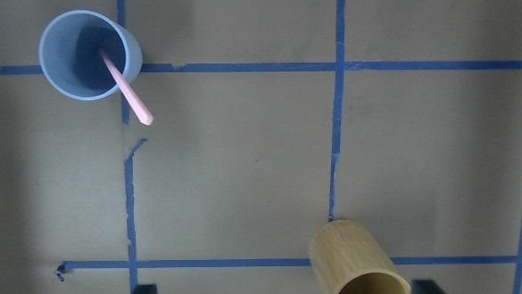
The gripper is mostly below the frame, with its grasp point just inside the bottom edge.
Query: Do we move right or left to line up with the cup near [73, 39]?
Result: left
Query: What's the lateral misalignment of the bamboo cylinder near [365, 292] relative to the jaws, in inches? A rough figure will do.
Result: right: 4 inches
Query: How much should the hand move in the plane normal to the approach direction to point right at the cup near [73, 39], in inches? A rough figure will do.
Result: left: 7 inches, up: 5 inches
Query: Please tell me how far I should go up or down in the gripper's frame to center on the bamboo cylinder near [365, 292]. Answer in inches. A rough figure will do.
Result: down: 6 inches
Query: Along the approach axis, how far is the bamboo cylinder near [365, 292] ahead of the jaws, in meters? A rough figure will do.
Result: roughly 0.29 meters
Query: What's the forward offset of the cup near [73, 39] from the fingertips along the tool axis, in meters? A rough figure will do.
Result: roughly 0.27 meters
